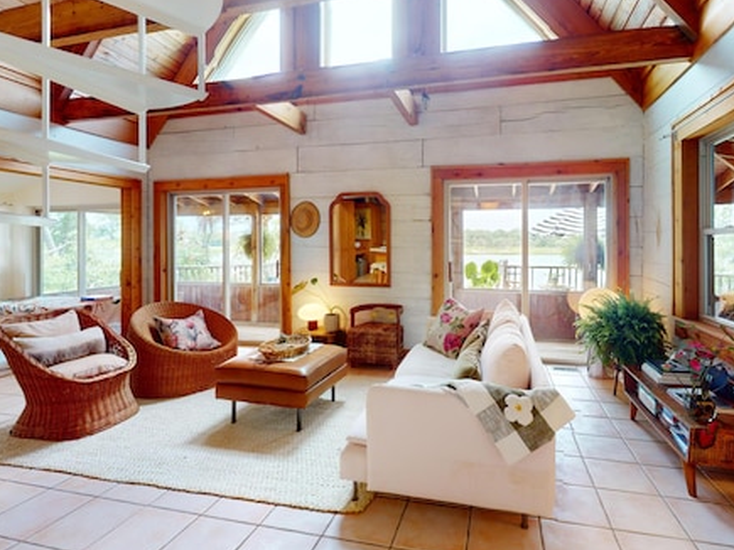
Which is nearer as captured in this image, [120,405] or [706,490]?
[706,490]

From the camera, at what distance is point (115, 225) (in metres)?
7.38

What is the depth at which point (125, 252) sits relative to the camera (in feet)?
19.1

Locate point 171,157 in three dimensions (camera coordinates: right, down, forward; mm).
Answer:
(-2443, -1493, 5762)

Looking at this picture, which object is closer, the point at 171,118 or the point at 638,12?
the point at 638,12

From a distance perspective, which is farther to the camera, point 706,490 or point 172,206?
point 172,206

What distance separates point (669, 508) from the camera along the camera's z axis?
1871 millimetres

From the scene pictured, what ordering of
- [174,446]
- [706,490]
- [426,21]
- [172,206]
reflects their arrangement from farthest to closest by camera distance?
1. [172,206]
2. [426,21]
3. [174,446]
4. [706,490]

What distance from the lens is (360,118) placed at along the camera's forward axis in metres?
4.87

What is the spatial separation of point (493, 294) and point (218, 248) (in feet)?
11.9

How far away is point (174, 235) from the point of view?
5956mm

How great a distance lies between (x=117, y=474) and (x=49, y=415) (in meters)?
0.86

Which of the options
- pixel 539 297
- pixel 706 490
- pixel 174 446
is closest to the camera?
pixel 706 490

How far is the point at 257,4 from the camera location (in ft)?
8.81

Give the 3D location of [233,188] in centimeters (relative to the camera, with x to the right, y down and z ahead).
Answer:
(-160, -107, 550)

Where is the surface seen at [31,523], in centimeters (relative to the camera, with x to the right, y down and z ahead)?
(-150, 113, 209)

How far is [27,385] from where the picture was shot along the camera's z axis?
2.98 m

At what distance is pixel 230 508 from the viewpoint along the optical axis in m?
2.11

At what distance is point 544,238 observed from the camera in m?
4.49

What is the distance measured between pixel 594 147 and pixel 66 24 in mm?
4461

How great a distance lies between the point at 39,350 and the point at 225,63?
3.65 metres

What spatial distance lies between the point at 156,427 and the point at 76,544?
119cm

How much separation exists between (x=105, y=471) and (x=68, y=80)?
2.09 m
